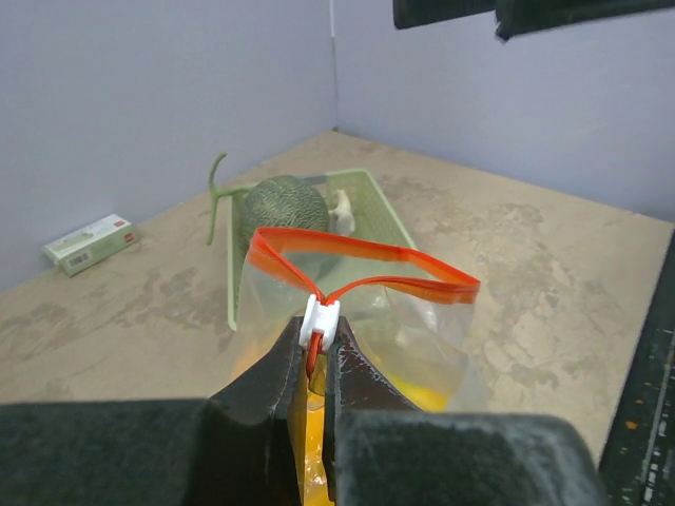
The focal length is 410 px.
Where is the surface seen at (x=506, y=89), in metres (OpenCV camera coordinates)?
(0.288, -0.294, 0.714)

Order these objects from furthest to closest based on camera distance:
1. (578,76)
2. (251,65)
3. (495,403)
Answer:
1. (251,65)
2. (578,76)
3. (495,403)

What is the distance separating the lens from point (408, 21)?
0.151 m

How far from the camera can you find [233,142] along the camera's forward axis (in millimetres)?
794

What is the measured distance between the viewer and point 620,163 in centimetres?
65.9

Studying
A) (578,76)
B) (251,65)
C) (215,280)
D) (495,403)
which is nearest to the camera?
(495,403)

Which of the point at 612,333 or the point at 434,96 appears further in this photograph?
the point at 434,96

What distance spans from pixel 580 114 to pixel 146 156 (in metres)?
0.713

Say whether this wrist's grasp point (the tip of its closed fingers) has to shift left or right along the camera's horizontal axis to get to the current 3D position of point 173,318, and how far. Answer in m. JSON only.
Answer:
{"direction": "left", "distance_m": 0.203}

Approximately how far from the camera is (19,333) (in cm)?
50.3

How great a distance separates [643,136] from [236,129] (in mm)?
690

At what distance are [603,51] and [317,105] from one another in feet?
1.831

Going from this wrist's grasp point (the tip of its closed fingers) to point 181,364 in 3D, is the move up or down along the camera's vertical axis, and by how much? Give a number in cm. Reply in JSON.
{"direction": "down", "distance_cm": 9.5}

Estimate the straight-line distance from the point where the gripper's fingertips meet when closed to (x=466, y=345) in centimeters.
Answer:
35.0

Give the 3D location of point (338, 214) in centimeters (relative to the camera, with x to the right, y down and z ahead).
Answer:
(-0.7, -6.0, 58.9)

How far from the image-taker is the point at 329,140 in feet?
3.044

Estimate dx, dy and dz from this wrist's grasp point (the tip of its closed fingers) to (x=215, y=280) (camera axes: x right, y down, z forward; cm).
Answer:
(-16.7, 0.9, 41.6)

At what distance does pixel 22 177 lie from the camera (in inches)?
21.64

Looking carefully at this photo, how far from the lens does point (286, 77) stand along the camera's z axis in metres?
0.841

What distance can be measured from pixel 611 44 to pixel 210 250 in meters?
0.664

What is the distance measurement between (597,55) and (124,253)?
775 mm

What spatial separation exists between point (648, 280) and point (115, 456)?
64.2cm

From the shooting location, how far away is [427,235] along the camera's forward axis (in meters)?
0.622

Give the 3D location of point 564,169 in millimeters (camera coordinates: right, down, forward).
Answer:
(391, -154, 717)

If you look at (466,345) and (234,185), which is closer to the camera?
(466,345)

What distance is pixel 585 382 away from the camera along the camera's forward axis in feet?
1.353

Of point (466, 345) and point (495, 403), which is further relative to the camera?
point (466, 345)
